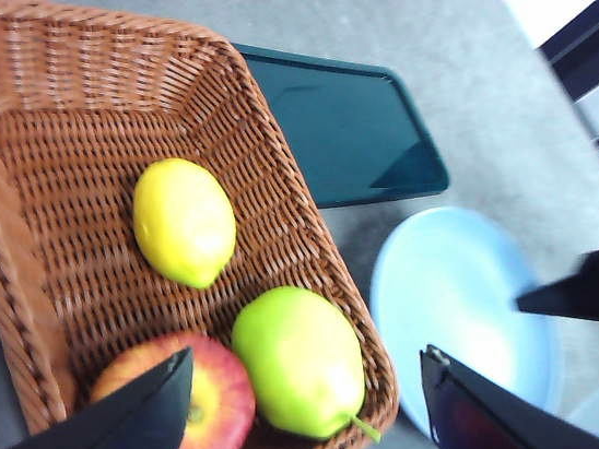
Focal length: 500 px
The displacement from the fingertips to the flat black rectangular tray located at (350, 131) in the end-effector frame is 4 cm to the right, 2 cm up and 40 cm forward.
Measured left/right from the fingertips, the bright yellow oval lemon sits 7 cm to the left.
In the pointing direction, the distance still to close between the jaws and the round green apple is 11 cm.
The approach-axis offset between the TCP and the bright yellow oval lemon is 15 cm.
